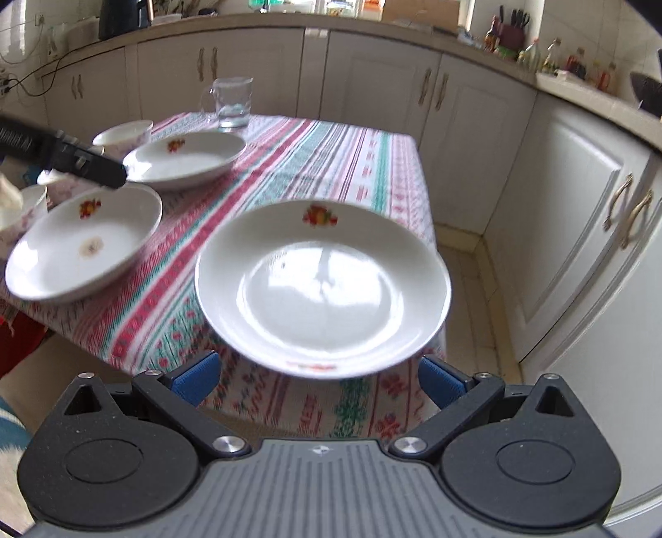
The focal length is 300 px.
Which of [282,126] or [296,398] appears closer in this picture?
[296,398]

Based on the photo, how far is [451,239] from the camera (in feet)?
4.086

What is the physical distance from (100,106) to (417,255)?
168.1 cm

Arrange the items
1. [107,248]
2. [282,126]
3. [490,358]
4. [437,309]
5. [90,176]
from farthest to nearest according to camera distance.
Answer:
[490,358], [282,126], [107,248], [437,309], [90,176]

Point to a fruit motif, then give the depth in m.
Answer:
[320, 216], 0.282 m

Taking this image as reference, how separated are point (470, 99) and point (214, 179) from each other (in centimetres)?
95.5

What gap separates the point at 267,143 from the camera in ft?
1.556

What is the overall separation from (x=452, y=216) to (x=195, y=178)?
111.1cm

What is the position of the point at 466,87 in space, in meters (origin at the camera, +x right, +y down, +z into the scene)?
(0.502, -0.680, 0.813)

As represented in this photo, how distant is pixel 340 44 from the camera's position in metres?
0.811

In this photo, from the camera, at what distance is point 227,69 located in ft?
3.032

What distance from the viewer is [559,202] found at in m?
0.644

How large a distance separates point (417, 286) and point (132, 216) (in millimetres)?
289

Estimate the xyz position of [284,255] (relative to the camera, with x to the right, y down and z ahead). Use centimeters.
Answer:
(-3.1, -2.6, 26.1)

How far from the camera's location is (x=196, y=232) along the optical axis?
286mm

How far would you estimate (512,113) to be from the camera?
0.815 m

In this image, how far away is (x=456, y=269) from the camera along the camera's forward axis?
46.58 inches

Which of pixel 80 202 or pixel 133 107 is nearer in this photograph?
pixel 80 202
